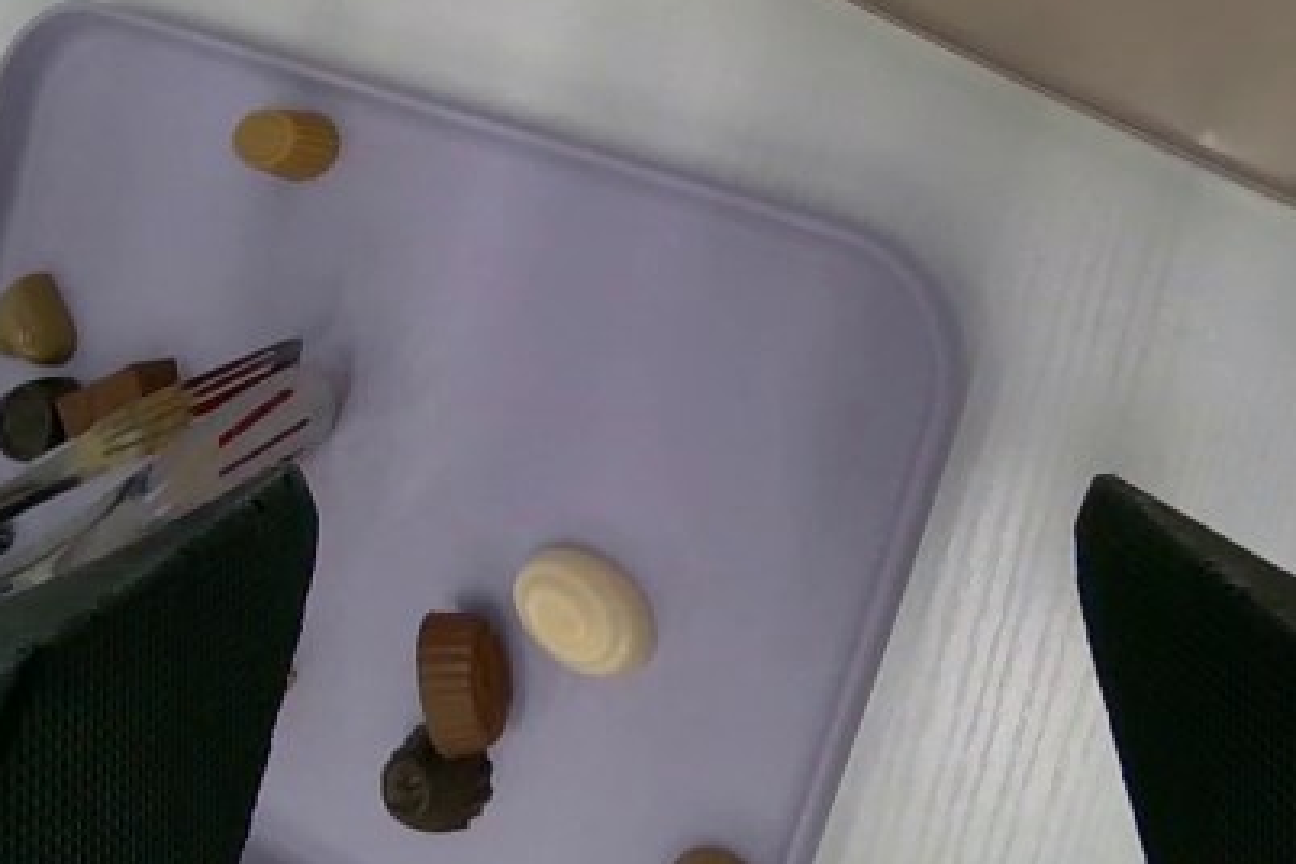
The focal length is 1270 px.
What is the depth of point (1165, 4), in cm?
27.0
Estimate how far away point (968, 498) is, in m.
0.285
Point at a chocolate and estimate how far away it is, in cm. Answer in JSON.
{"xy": [433, 794], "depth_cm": 31.7}
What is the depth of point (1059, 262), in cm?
27.9
